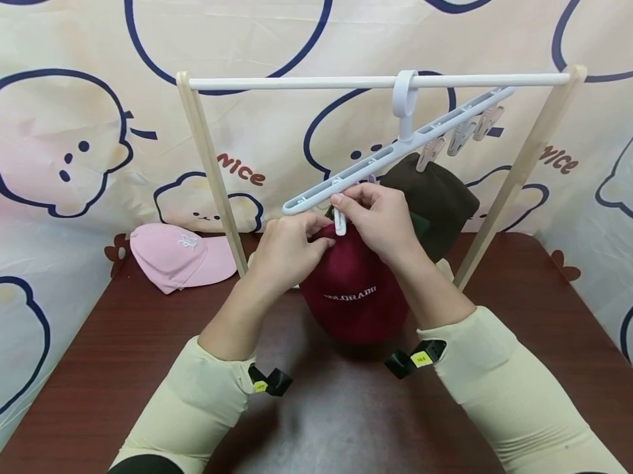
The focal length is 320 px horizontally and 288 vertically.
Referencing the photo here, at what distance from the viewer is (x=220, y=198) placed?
471mm

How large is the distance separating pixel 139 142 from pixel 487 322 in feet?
2.062

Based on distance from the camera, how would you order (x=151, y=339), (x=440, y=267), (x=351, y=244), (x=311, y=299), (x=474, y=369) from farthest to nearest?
(x=440, y=267), (x=151, y=339), (x=311, y=299), (x=351, y=244), (x=474, y=369)

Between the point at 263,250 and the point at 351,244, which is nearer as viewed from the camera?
the point at 263,250

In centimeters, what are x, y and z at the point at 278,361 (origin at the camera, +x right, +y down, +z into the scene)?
(-6.8, 24.2, 54.8)

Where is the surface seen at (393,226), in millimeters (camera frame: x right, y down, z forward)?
(83, -13, 347)

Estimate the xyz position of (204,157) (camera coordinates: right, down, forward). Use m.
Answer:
(-0.149, -0.117, 0.412)

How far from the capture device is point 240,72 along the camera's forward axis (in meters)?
0.475

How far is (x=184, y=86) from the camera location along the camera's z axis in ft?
1.156

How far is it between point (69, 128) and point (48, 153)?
0.194 ft

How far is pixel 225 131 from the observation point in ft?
1.790

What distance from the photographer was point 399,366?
349 mm

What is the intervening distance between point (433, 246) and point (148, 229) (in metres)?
0.553

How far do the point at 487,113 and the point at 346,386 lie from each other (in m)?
0.519

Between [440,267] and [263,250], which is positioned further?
[440,267]

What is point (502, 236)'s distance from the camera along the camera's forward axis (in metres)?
0.802

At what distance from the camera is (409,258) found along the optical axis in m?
0.339

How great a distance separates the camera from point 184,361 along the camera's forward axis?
330mm

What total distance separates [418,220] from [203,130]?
0.348 meters

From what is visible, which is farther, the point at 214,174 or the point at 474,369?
the point at 214,174

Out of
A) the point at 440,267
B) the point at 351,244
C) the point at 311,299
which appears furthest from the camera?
the point at 440,267

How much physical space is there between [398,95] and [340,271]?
23.9cm

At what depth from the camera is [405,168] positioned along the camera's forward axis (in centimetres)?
49.5
